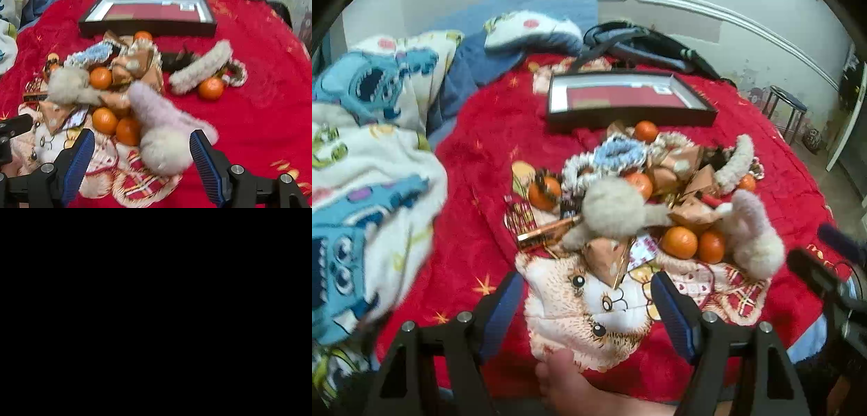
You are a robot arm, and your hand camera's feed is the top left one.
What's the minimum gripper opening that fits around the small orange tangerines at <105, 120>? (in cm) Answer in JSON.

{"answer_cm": 3.1}

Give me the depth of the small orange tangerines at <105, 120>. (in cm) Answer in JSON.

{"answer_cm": 19.4}

